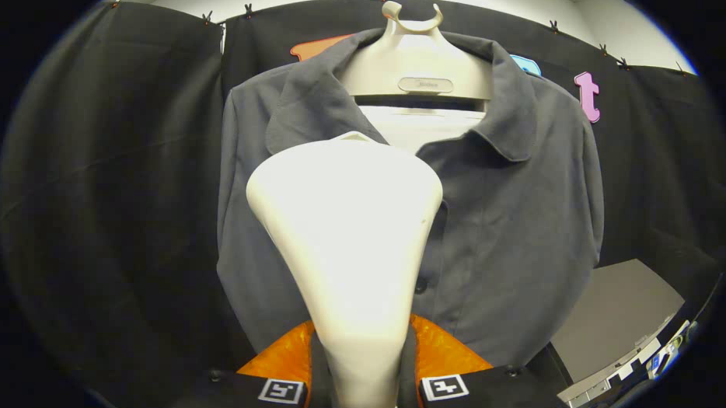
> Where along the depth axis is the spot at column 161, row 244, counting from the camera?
I'd say 594 mm.
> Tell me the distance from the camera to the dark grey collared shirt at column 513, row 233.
The camera is 202 mm from the dark grey collared shirt at column 513, row 233.
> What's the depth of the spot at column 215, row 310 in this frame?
I'd say 768 mm.
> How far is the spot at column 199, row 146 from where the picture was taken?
Depth: 738 mm.
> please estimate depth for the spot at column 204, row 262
Depth: 760 mm.
